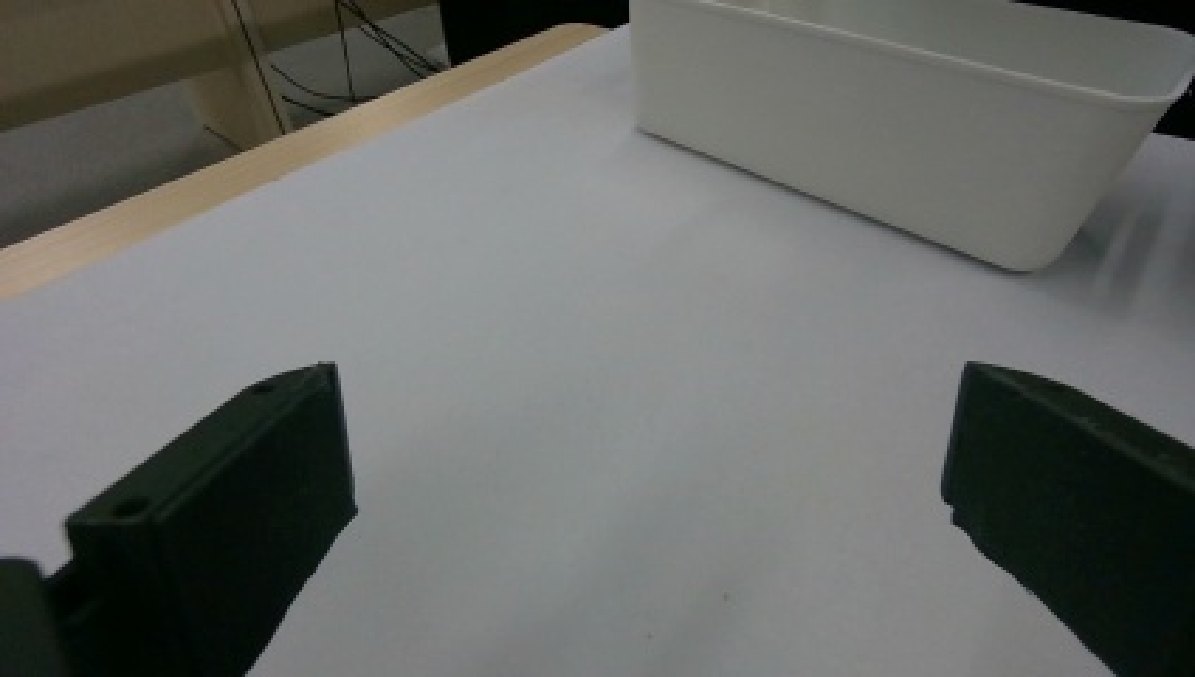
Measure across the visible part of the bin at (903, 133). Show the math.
Real size ~ 26.0 cm
Opposite edges: (635, 73), (1132, 156)
Size in pixels = sqrt((1132 - 635)**2 + (156 - 73)**2) = 504 px
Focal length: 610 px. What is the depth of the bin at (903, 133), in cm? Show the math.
Depth = focal length * real size / size in pixels = 610 * 26.0 / 504 = 31.5 cm
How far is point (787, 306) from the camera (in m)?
0.302
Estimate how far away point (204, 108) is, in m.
1.830
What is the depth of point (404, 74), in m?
2.024
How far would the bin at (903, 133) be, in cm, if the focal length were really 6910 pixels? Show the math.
Depth = focal length * real size / size in pixels = 6910 * 26.0 / 504 = 356.5 cm
